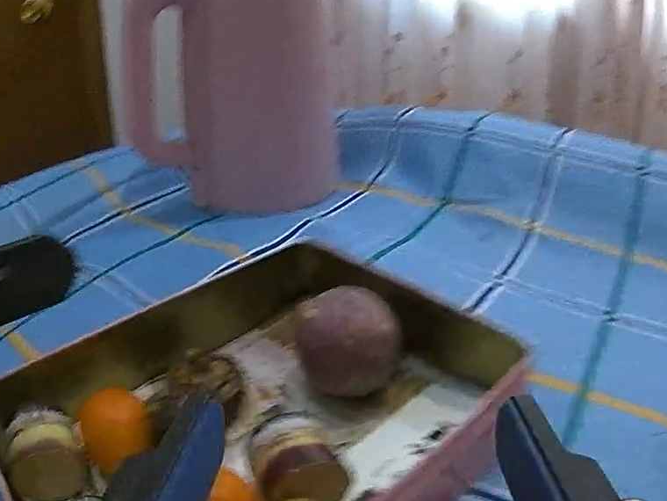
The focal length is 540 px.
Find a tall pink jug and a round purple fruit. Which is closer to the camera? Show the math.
Tall pink jug: pixel (233, 76), depth ≈ 39.6 cm
Round purple fruit: pixel (349, 342), depth ≈ 22.9 cm
Comparison: 22.9 < 39.6
Closer to the camera: round purple fruit
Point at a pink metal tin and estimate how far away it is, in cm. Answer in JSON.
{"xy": [421, 485], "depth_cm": 16.7}
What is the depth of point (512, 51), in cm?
118.6
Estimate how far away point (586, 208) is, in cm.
39.2
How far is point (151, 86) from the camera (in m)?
0.376
